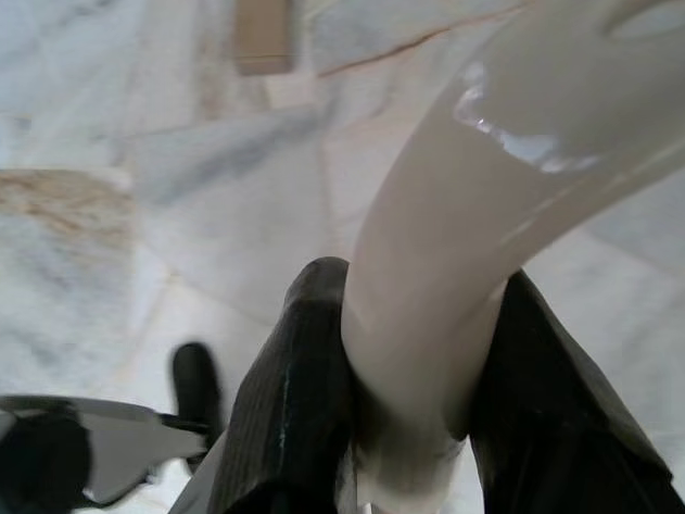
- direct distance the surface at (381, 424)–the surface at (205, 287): 666 mm
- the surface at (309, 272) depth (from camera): 84 mm
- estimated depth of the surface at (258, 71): 707 mm
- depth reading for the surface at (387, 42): 694 mm
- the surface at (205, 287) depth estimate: 693 mm
